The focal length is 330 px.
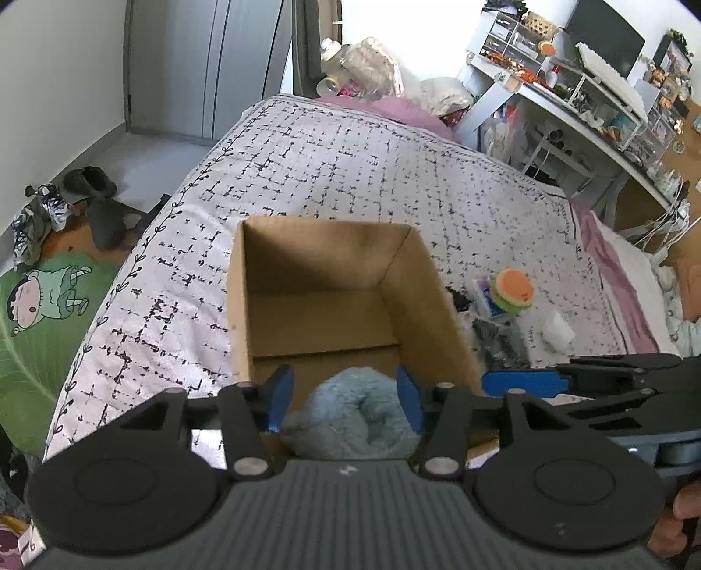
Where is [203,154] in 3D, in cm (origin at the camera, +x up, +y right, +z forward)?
(58.8, -61.0, 121.1)

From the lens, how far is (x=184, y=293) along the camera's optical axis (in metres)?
0.284

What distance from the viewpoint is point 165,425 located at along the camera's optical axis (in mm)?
71

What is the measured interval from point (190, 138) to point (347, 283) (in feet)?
4.423

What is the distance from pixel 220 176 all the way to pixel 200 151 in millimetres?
1041

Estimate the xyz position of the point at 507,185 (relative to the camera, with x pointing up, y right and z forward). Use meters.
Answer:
(0.235, 0.352, 0.625)

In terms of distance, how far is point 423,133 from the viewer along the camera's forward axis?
0.661 metres

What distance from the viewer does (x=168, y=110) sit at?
1.138 m

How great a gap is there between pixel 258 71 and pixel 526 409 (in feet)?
4.420

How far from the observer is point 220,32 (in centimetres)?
88.3

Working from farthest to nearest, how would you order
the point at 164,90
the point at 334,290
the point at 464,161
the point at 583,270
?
1. the point at 164,90
2. the point at 464,161
3. the point at 583,270
4. the point at 334,290

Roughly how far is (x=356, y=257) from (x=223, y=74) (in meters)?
1.218

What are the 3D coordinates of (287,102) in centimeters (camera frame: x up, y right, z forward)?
(40.1, -12.5, 59.9)

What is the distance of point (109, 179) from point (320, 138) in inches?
37.10

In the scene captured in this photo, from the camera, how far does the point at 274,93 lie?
42.79 inches

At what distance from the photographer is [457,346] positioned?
232 mm

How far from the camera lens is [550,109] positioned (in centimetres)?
60.5

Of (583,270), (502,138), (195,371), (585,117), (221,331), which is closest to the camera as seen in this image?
(195,371)

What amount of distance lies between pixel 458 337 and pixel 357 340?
4.12 inches

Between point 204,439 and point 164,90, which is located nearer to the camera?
point 204,439

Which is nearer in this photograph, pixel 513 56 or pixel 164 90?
pixel 513 56

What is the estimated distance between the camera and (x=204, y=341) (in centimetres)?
26.5

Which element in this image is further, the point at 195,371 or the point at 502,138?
the point at 502,138
